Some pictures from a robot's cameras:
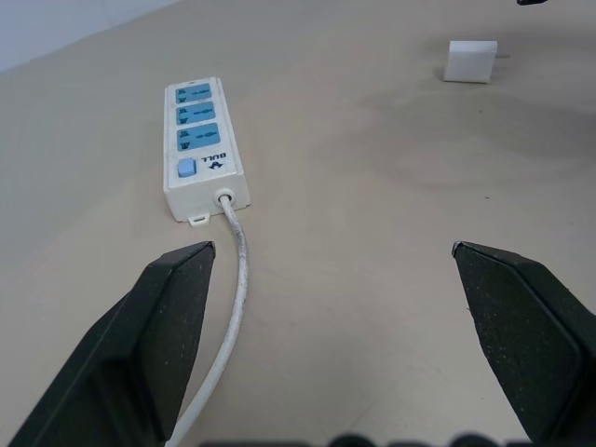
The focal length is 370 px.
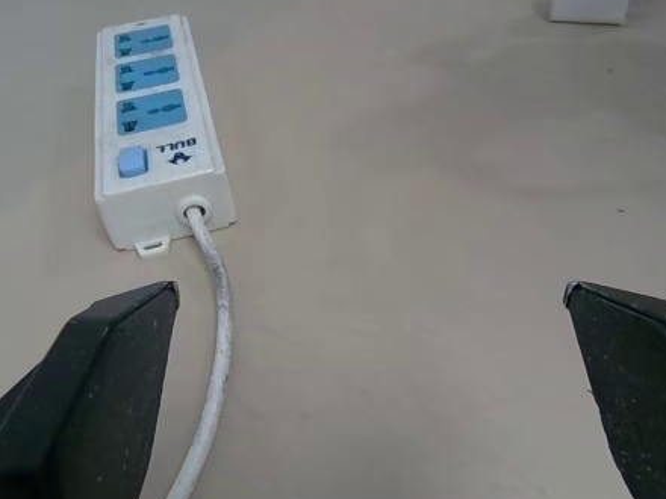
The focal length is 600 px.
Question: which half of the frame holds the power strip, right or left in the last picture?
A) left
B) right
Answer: A) left

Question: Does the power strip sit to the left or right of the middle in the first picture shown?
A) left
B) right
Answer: A) left

